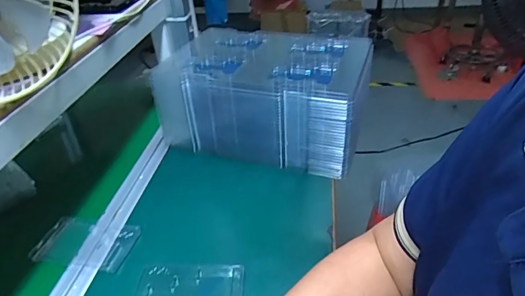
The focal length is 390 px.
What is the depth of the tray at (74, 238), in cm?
53.1
